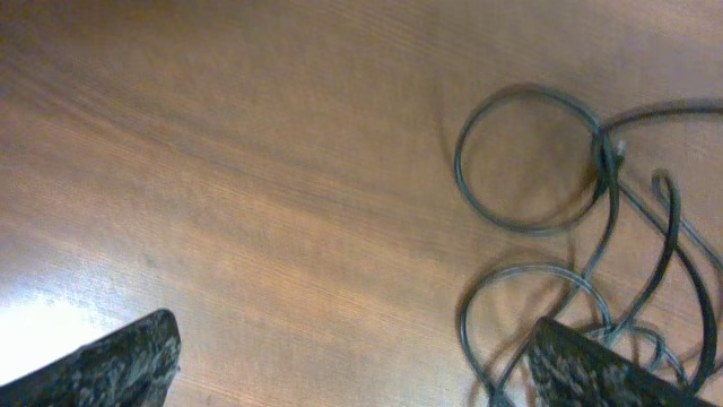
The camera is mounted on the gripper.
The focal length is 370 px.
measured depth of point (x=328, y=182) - 32.7 cm.
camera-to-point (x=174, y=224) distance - 31.8 cm.
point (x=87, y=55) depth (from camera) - 32.6 cm.
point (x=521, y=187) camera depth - 33.5 cm.
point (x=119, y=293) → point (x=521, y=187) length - 36.6 cm.
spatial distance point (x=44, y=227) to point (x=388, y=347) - 31.4 cm.
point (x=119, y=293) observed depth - 31.1 cm.
